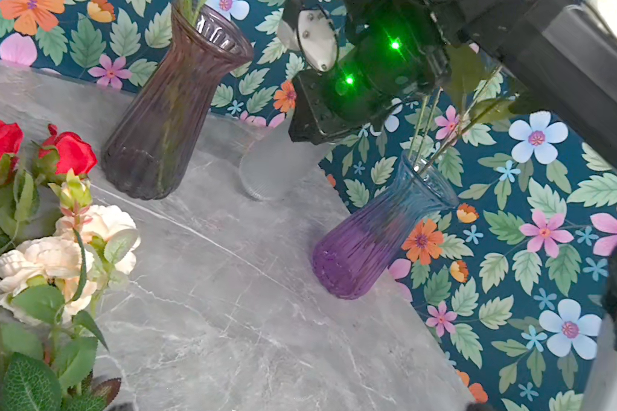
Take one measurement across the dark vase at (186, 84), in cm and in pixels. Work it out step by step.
True size ≈ 22.8 cm
Endpoints: (133, 197), (220, 15)
Apparent size = √((220 − 133)² + (197 − 15)²) = 202 px
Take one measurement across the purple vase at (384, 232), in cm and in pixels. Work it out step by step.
True size ≈ 8.1 cm
Endpoints: (361, 209), (402, 250)
Apparent size = √((402 − 361)² + (250 − 209)²) = 58 px
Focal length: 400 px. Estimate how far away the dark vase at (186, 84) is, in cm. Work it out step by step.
Distance = focal length × true size / apparent size = 400 × 22.8 / 202 = 45.1 cm
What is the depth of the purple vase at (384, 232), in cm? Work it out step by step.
Distance = focal length × true size / apparent size = 400 × 8.1 / 58 = 55.9 cm
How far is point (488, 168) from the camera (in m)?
0.745
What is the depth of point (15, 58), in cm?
55.2
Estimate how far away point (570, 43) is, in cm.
27.5
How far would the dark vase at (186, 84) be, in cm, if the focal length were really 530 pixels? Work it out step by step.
Distance = focal length × true size / apparent size = 530 × 22.8 / 202 = 59.8 cm
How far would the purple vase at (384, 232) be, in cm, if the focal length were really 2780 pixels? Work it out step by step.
Distance = focal length × true size / apparent size = 2780 × 8.1 / 58 = 388.2 cm
